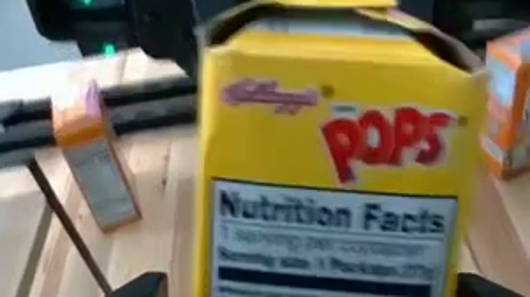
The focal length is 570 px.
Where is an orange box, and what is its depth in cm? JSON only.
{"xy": [81, 129], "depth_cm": 47.3}
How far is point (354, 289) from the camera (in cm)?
8.7
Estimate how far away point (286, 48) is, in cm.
7.9
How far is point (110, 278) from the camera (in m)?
0.513
